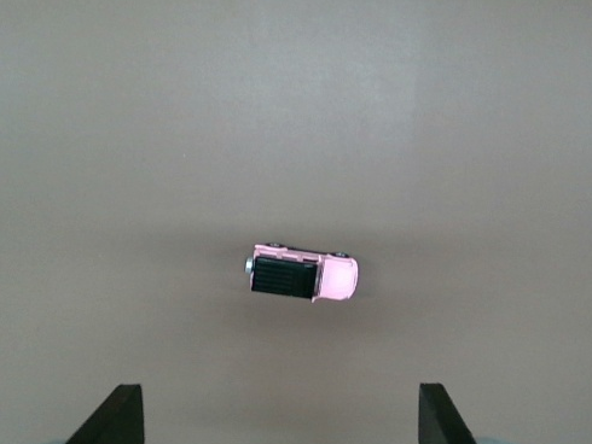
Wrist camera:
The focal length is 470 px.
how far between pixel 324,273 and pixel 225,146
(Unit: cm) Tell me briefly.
My estimate is 19.1 cm.
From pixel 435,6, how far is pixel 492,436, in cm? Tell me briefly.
About 54.2 cm apart.
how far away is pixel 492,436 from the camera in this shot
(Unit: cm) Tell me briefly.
The depth is 60.3 cm.
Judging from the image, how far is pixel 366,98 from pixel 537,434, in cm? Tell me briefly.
Straight line: 48.7 cm.
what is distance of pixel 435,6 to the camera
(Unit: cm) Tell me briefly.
Depth: 52.4 cm.
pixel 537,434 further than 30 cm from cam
yes
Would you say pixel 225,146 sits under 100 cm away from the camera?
yes
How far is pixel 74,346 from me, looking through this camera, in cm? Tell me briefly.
60.9 cm from the camera.
